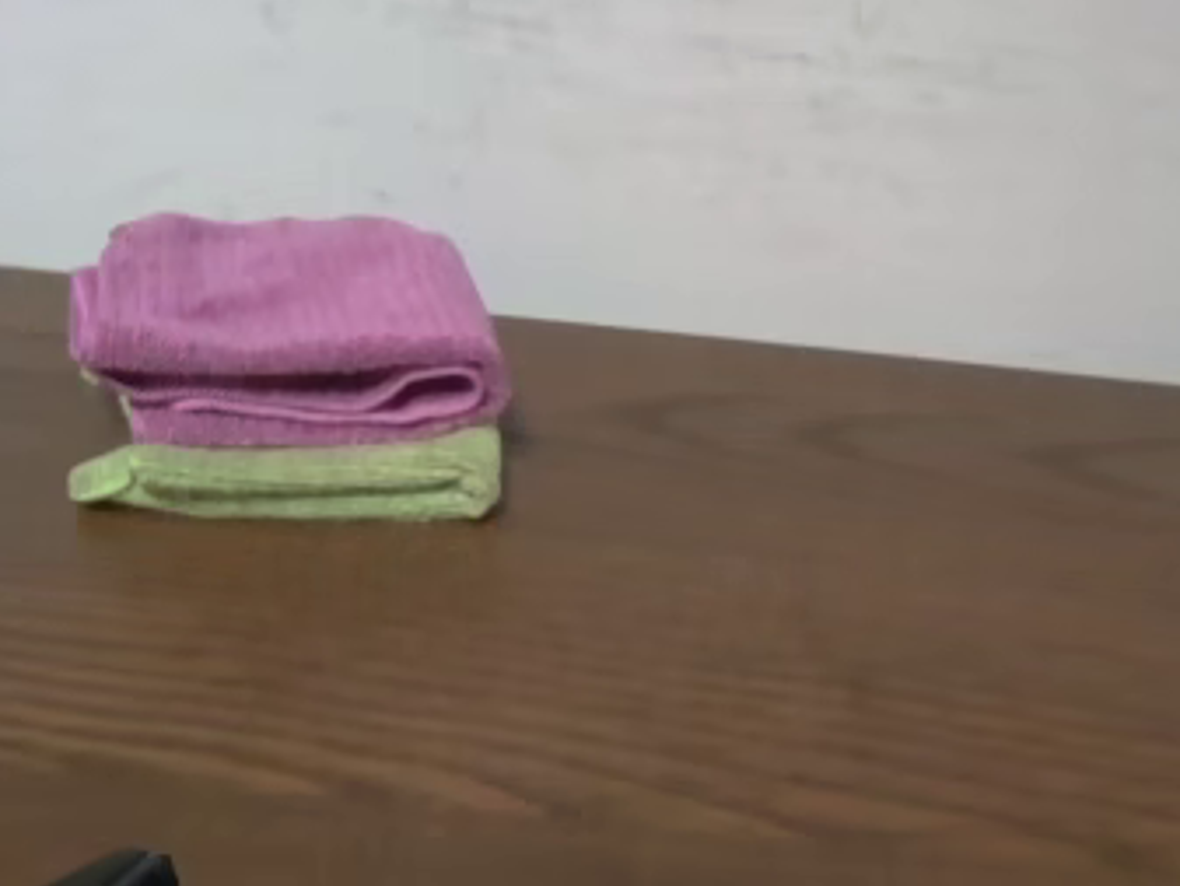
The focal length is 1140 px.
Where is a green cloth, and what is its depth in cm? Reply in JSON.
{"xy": [432, 478], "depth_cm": 43.3}
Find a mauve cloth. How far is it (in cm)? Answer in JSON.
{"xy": [278, 334], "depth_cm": 41.9}
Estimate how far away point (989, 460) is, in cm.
53.0
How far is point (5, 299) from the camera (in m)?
0.58
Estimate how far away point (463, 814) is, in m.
0.32
